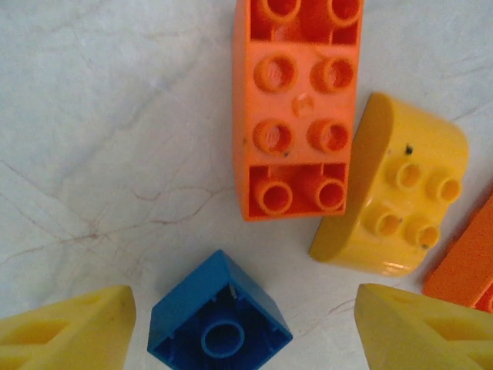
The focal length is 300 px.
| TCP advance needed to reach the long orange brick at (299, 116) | 1 centimetre |
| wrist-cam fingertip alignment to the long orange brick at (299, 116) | 1 centimetre to the right; 5 centimetres up |
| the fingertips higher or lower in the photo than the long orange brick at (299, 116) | lower |
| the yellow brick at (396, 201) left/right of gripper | right |
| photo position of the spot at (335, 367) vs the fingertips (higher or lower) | lower |
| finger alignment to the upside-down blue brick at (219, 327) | 1 centimetre to the left; 1 centimetre down |
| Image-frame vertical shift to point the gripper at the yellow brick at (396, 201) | up |
